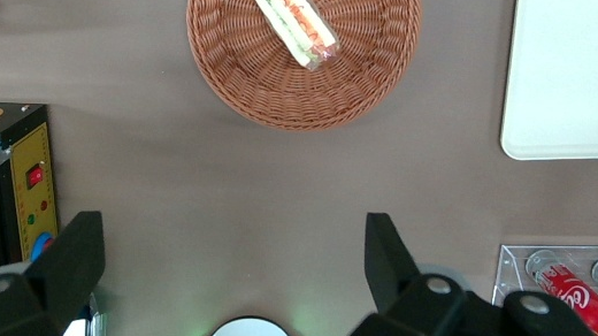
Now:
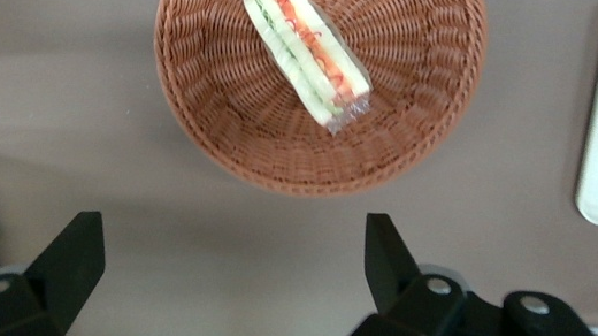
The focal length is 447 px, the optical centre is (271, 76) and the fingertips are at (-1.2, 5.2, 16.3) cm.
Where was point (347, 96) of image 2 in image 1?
[320, 46]
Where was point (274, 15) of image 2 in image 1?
out of view
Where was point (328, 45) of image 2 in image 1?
[308, 14]
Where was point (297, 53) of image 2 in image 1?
[287, 20]
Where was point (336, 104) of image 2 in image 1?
[313, 52]
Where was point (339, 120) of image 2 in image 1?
[315, 62]
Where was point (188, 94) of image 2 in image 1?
[209, 55]
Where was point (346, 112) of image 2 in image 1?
[320, 56]
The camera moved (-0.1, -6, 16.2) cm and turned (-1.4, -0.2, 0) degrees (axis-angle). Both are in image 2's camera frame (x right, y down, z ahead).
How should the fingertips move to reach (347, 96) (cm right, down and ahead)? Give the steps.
Same point in image 1: (320, 46)
Lens distortion: small
Corrected for the turn = (320, 46) rotated by (1.4, 0.2, 0) degrees = (322, 35)
Parallax in y = 35 - 96 = -61 px
Pixels from centre = 35 - 76 = -41 px
Depth = (focal length * move down - pixels from centre * move ahead) / parallax = (447 * (-6) - (-41) * 16.2) / (-61) = (-2682 - (-664.2)) / (-61) = -2017.8 / (-61) = 33.1 cm
Right of the camera = (x - centre x) * depth / focal length = (347 - 271) * 33.1 / 447 = 5.6 cm
Down from the camera = (y - centre y) * depth / focal length = (96 - 76) * 33.1 / 447 = 1.5 cm
Offset = (right, down, depth) - fingertips = (5.6, 1.5, 33.1) - (-1.2, 5.2, 16.3) = (6.8, -3.7, 16.8) cm
Between the fingers? no
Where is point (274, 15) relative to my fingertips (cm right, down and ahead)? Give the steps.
Same point in image 1: out of view, so can't triangulate
Depth by eye ≈ 37.8 cm
Right of the camera = (x - centre x) * depth / focal length = (274 - 271) * 37.8 / 447 = 0.3 cm
Down from the camera = (y - centre y) * depth / focal length = (15 - 76) * 37.8 / 447 = -5.2 cm
Offset = (right, down, depth) - fingertips = (0.3, -5.2, 37.8) - (-1.2, 5.2, 16.3) = (1.5, -10.4, 21.5) cm
Between the fingers? no
